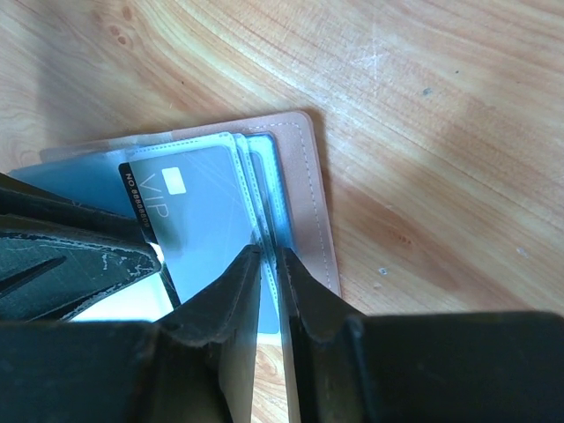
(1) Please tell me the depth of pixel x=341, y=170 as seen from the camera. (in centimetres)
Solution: Close to 13.4 cm.
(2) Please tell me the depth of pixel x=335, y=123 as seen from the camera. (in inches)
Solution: I'd say 5.1 in.
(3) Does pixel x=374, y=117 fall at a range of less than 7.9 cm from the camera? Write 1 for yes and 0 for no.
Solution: 0
